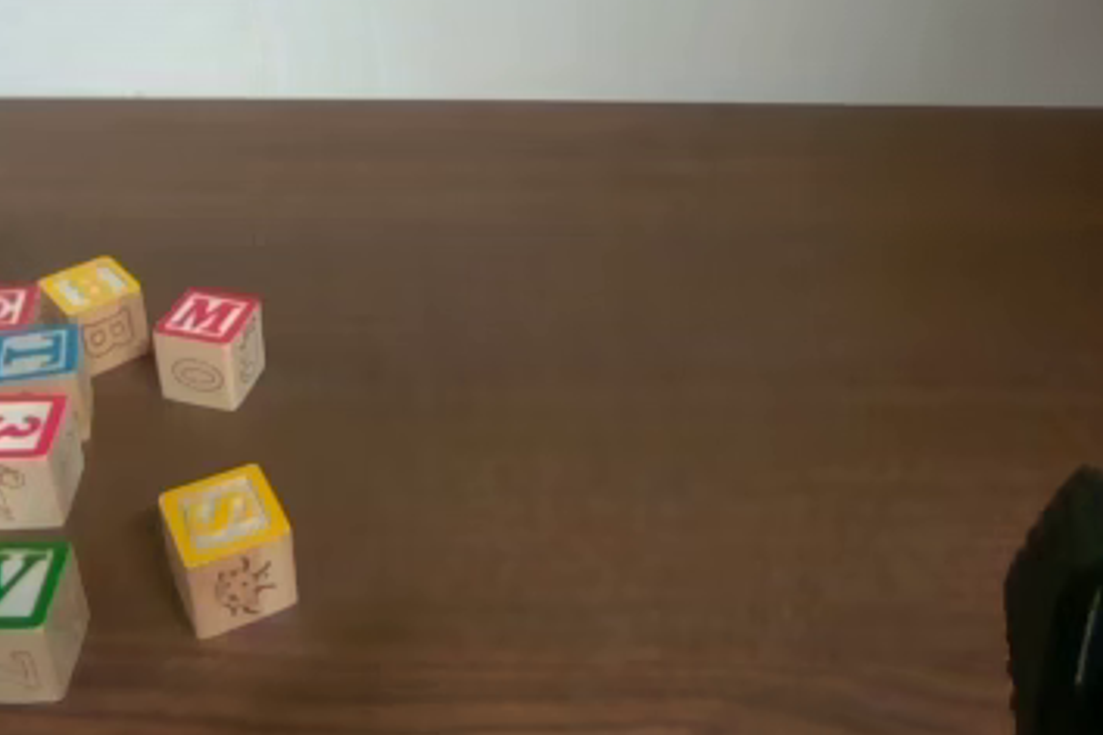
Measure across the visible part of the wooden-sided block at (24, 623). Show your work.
Physical span ≈ 4.1 cm
Edge pixels: (24, 543), (24, 702)
Span in the image = 702 − 543 = 159 px
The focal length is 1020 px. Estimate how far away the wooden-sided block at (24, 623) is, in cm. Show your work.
Distance from the camera = focal length × physical span / span in the image = 1020 × 4.1 / 159 = 26.3 cm
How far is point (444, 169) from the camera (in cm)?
55.1
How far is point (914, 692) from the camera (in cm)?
27.6
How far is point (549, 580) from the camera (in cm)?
30.8
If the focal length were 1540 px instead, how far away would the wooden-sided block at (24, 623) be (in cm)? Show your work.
Distance from the camera = focal length × physical span / span in the image = 1540 × 4.1 / 159 = 39.7 cm
